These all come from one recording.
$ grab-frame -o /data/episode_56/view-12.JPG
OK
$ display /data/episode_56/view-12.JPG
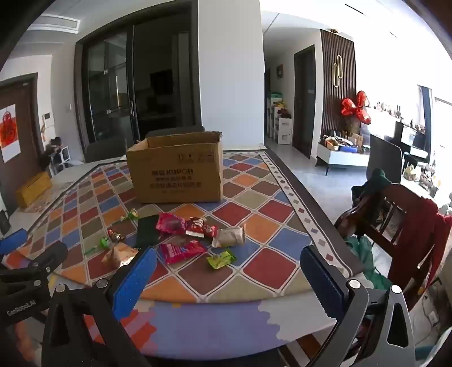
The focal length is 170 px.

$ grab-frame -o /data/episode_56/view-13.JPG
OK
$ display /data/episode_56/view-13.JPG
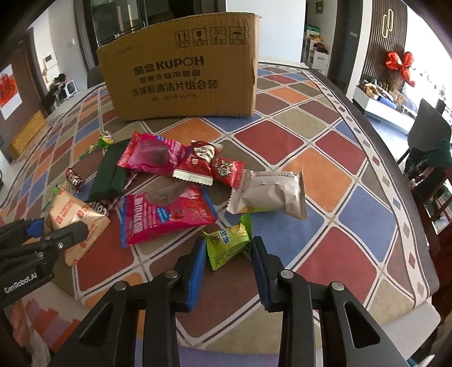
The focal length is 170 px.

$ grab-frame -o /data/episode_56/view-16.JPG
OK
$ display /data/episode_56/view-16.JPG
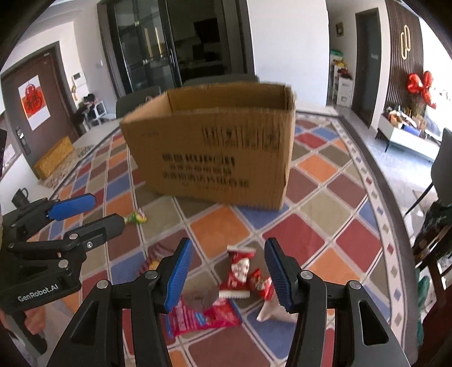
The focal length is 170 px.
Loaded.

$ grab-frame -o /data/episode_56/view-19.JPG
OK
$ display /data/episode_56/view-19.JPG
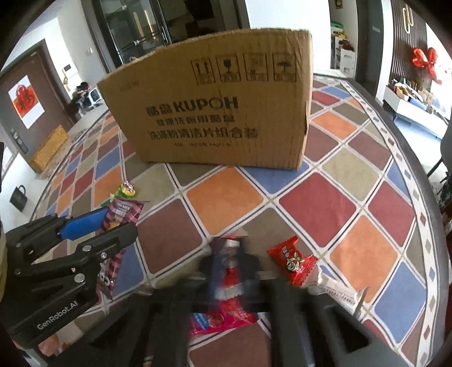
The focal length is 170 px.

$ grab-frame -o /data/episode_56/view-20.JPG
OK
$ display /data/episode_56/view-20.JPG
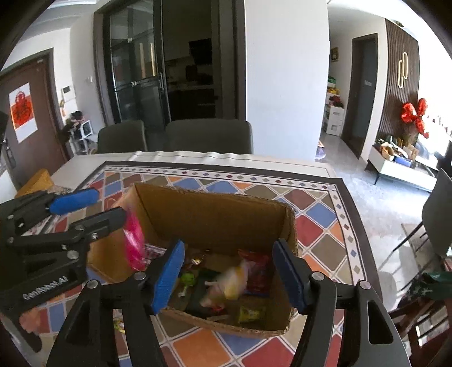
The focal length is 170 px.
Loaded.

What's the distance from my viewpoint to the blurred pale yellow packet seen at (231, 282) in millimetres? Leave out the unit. 227
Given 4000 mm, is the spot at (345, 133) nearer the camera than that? Yes
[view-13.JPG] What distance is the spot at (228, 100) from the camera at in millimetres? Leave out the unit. 206
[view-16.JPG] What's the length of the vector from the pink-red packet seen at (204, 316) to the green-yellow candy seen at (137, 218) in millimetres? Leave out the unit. 178
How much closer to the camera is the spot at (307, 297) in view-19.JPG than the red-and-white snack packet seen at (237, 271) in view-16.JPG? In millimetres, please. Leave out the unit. 109
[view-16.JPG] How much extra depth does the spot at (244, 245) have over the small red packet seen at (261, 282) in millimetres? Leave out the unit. 51
